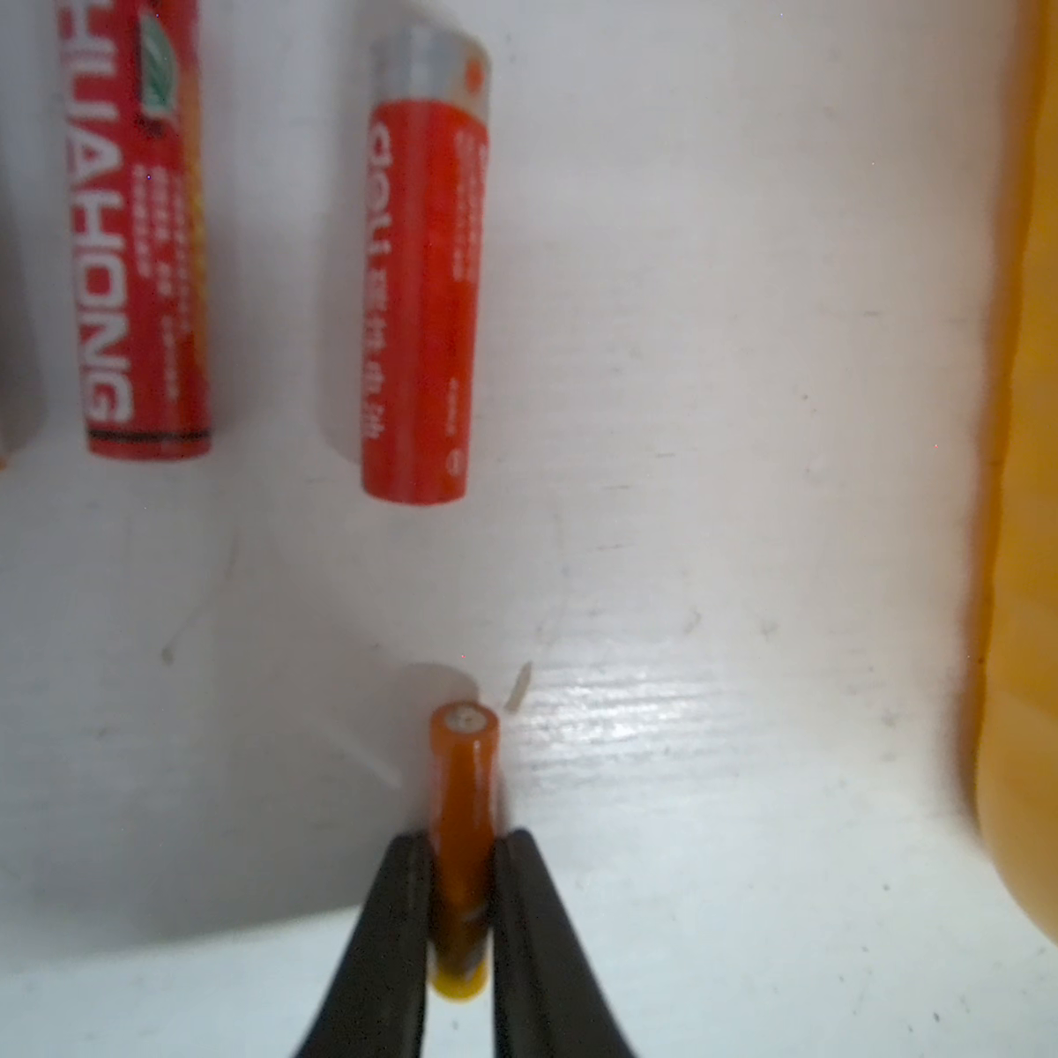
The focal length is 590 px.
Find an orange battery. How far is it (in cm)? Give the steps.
Position in the image: (462, 778)
Edge pixels: (464, 701), (464, 1000)
Span in pixels = 1000 - 701 = 299 px
Real span ≈ 4.4 cm
Distance = focal length · real span / span in pixels = 590 · 4.4 / 299 = 8.7 cm
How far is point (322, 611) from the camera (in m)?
0.084
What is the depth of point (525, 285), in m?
0.078
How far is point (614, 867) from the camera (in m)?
0.102
